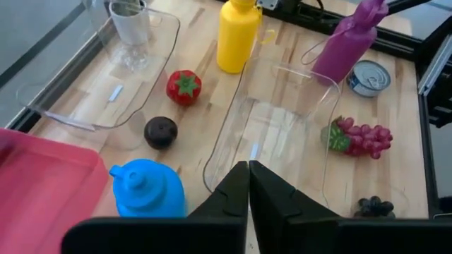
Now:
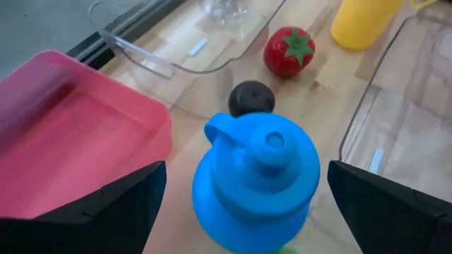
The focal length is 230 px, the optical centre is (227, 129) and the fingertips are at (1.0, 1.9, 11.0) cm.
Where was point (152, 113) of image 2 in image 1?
[86, 156]
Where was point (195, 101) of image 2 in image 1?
[120, 140]
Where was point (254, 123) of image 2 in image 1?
[128, 167]
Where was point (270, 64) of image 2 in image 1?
[172, 98]
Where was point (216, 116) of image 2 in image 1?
[114, 167]
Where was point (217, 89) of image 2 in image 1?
[132, 130]
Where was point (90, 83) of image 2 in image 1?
[26, 143]
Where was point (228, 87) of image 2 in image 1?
[142, 124]
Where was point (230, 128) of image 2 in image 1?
[119, 172]
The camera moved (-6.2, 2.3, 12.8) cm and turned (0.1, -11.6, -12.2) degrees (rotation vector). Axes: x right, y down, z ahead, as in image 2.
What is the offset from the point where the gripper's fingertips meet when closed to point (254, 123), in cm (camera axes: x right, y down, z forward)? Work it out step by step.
Same point in image 1: (128, 167)
Lens distortion: small
Corrected for the turn = (128, 167) rotated by (-0.1, 11.6, 12.2) degrees = (174, 149)
Parallax in x = 174 - 254 = -80 px
Pixels from centre = 174 - 227 = -53 px
Depth = (focal length * move right - pixels from centre * move ahead) / parallax = (230 * (-6.2) - (-53) * 12.8) / (-80) = (-1426 - (-678.4)) / (-80) = -747.6 / (-80) = 9.3 cm
Right of the camera = (x - centre x) * depth / focal length = (254 - 227) * 9.3 / 230 = 1.1 cm
Down from the camera = (y - centre y) * depth / focal length = (123 - 129) * 9.3 / 230 = -0.2 cm
Offset = (right, down, depth) - fingertips = (1.1, -0.2, 9.3) - (1.0, 1.9, 11.0) = (0.1, -2.1, -1.7) cm
Between the fingers? no
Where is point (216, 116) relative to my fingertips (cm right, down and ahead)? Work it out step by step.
Same point in image 1: (114, 167)
Lens distortion: small
Corrected for the turn = (114, 167) rotated by (-0.1, 11.6, 12.2) degrees = (162, 146)
Parallax in x = 162 - 216 = -54 px
Pixels from centre = 162 - 227 = -65 px
Depth = (focal length * move right - pixels from centre * move ahead) / parallax = (230 * (-6.2) - (-65) * 12.8) / (-54) = (-1426 - (-832)) / (-54) = -594 / (-54) = 11.0 cm
Right of the camera = (x - centre x) * depth / focal length = (216 - 227) * 11.0 / 230 = -0.5 cm
Down from the camera = (y - centre y) * depth / focal length = (116 - 129) * 11.0 / 230 = -0.6 cm
Offset = (right, down, depth) - fingertips = (-0.5, -0.6, 11.0) - (1.0, 1.9, 11.0) = (-1.5, -2.5, 0.0) cm
Between the fingers? no
